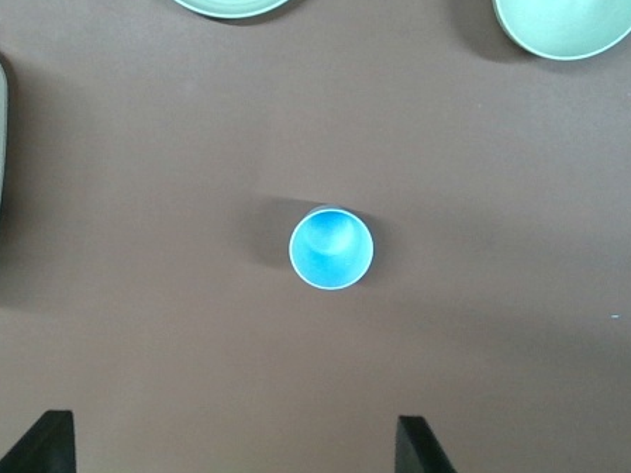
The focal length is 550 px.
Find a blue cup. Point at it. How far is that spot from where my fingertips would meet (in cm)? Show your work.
Where the fingertips would meet: at (236, 444), depth ≈ 16.4 cm
Blue cup: at (330, 247), depth ≈ 58.4 cm
Ahead = object depth − fingertip depth = 58.4 − 16.4 = 42.0 cm
Right of the fingertips ≈ 7.4 cm
Down from the fingertips ≈ -5.3 cm
Total distance = √(ahead² + right² + down²) = √(42.0² + 7.4² + (-5.3)²) = 43.0 cm
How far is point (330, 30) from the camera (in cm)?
53.9
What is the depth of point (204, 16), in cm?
54.5
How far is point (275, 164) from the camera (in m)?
0.57
